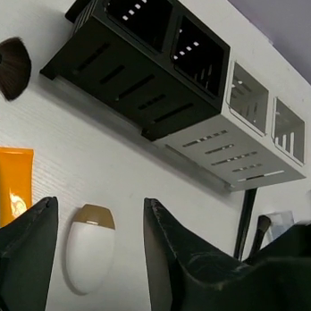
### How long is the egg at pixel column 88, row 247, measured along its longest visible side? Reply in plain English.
The overall length of the egg at pixel column 88, row 247 works out to 0.103 metres.

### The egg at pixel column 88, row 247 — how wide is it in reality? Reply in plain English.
Edge to edge, the egg at pixel column 88, row 247 spans 0.059 metres.

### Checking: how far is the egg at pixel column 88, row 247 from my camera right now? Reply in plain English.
The egg at pixel column 88, row 247 has a depth from the camera of 0.403 metres.

